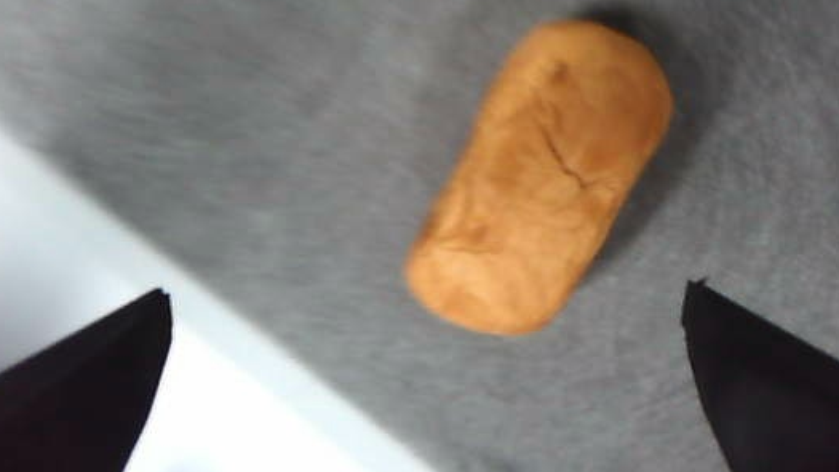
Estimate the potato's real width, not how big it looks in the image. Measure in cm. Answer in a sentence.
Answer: The true width of the potato is 4.3 cm.
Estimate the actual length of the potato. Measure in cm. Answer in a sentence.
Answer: Based on the photo, the length of the potato is estimated at 8.9 cm.
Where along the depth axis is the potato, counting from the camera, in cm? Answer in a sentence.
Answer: The distance from the camera to the potato comes out to 18.1 cm.
